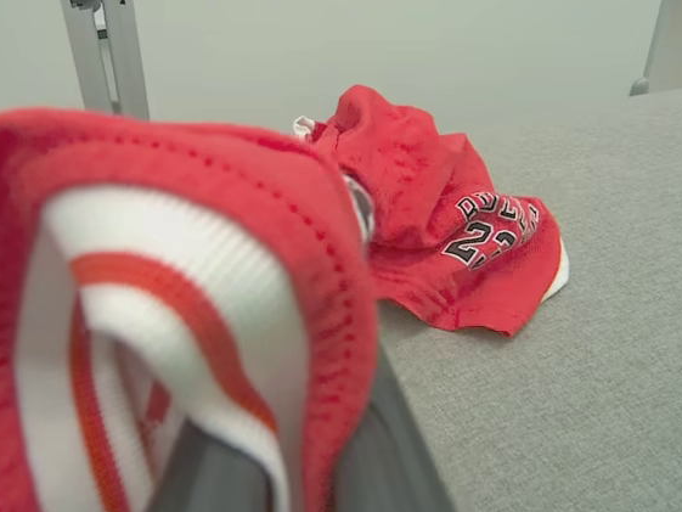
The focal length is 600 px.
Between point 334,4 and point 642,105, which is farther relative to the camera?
point 334,4

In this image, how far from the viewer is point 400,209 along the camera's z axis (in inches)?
12.74

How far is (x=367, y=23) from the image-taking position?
84.0 centimetres

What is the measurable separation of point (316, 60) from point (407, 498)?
824mm

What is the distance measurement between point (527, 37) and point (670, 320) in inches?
30.12

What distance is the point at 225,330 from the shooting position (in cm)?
6.9

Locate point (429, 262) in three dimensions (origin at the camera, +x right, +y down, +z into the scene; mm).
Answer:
(48, 3, 333)

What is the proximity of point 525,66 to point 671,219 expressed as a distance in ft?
2.16

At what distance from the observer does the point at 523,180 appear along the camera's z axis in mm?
481

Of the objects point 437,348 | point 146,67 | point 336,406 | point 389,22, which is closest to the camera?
point 336,406

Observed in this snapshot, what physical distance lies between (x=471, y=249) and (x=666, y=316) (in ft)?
0.37

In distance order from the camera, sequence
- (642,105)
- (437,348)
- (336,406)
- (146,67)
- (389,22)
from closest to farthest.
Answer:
(336,406)
(437,348)
(642,105)
(146,67)
(389,22)

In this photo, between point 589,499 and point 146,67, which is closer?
point 589,499

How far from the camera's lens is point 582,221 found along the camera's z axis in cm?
43.0

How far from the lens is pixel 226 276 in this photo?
69mm

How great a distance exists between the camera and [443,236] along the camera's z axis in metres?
0.34

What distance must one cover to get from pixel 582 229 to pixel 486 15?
2.045 feet

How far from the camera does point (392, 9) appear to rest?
847mm

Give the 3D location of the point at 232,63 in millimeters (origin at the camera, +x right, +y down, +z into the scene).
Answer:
(-144, -257, 775)

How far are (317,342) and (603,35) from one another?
3.816 feet

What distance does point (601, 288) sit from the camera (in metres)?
0.37

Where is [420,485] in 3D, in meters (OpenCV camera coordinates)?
(0.008, 0.024, 0.066)

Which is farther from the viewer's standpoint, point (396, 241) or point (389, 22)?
point (389, 22)
